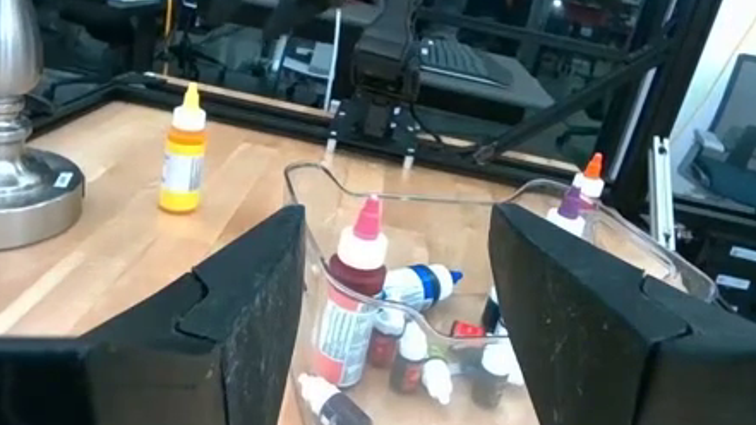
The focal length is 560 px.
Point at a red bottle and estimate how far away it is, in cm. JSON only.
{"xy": [357, 264], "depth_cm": 30.1}
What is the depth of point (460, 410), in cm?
33.1
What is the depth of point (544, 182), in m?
0.76
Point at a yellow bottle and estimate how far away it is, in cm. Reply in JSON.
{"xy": [186, 139], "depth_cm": 48.2}
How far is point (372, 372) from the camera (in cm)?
33.3
